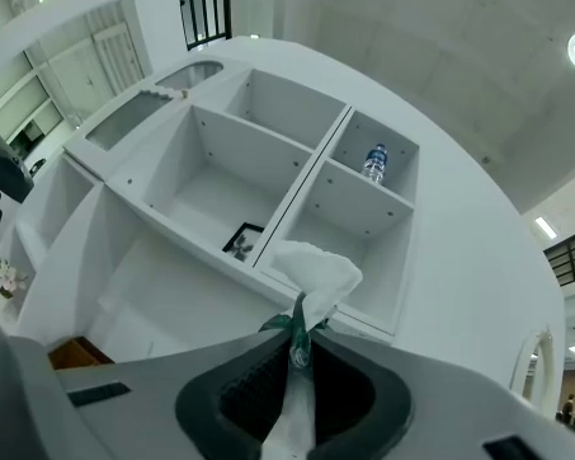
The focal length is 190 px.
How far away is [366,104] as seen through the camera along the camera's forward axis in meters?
1.067

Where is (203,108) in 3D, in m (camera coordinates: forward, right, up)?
(0.469, -0.238, 0.339)

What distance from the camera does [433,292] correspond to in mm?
554

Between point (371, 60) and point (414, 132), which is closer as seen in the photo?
point (414, 132)

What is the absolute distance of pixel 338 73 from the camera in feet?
4.147

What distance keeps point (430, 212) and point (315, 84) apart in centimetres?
107.7

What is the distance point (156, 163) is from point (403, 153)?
2.606 feet

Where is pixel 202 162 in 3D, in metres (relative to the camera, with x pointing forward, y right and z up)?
(0.657, -0.313, 0.249)

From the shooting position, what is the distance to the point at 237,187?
2.144 ft

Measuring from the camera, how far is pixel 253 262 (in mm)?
322

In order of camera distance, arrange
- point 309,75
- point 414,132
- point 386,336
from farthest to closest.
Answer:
1. point 309,75
2. point 414,132
3. point 386,336

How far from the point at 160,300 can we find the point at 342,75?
1.808 metres

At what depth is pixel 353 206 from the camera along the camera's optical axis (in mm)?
524

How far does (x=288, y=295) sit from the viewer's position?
30.5 centimetres

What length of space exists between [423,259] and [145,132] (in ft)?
3.133

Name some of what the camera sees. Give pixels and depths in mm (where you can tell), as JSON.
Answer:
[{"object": "small bottle", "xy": [372, 162], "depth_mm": 518}, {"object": "white tissue", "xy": [312, 270]}]

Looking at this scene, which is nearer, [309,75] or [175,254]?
[175,254]

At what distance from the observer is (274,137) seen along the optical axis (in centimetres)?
45.6
